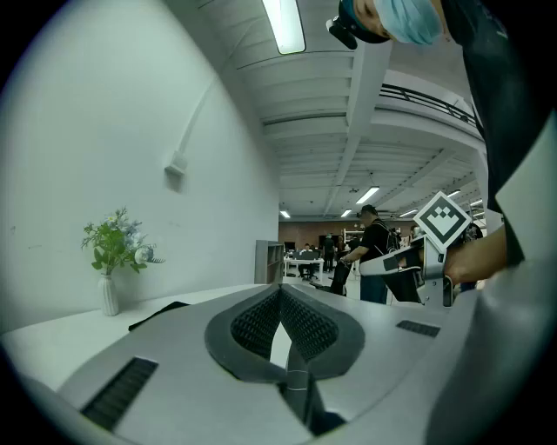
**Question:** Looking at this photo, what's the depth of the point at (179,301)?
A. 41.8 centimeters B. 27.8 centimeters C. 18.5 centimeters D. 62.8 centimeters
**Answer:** A

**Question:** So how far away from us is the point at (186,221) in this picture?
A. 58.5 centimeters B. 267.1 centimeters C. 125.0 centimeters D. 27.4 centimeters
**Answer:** A

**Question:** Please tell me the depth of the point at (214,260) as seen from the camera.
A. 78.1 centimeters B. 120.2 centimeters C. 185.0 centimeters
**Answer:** A

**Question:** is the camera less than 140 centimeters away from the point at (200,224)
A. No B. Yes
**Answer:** B

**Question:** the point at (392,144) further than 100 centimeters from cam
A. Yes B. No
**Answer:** A

